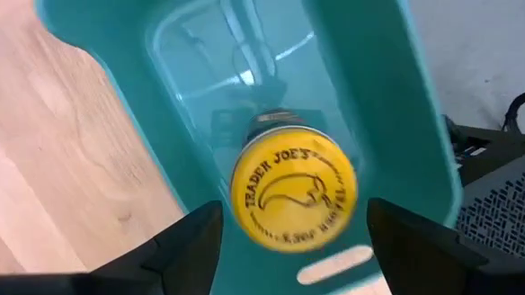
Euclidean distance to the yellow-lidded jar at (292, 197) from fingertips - 0.6 centimetres
